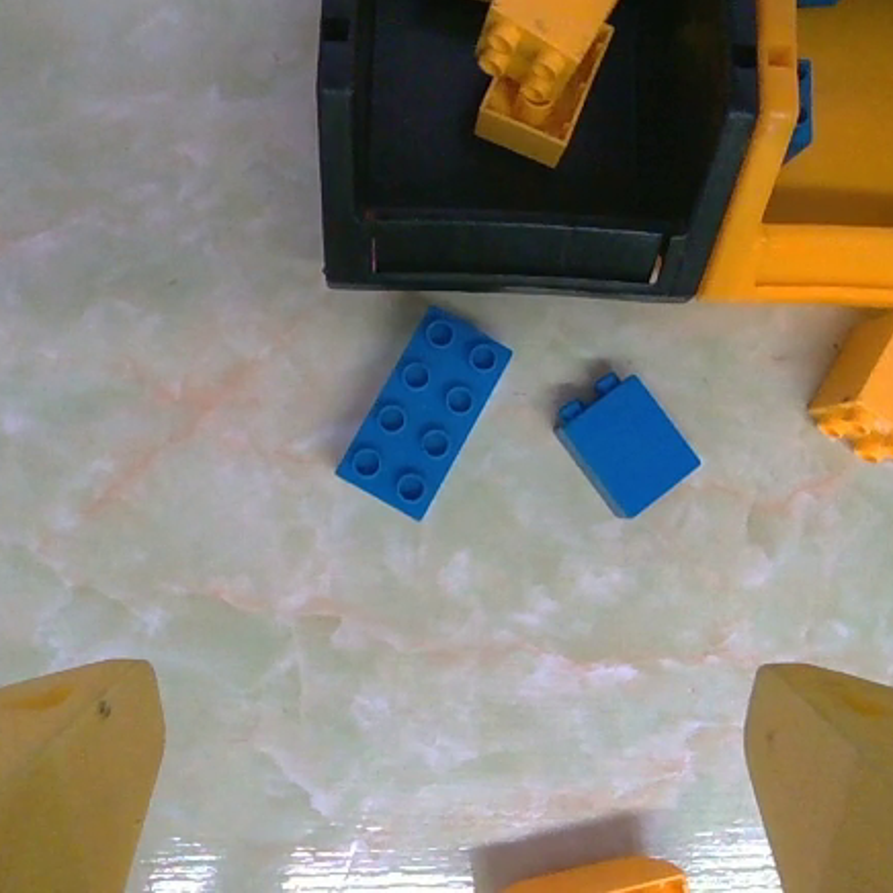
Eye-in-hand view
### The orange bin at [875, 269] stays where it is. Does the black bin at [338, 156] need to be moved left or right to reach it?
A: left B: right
B

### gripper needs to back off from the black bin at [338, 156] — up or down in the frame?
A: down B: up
A

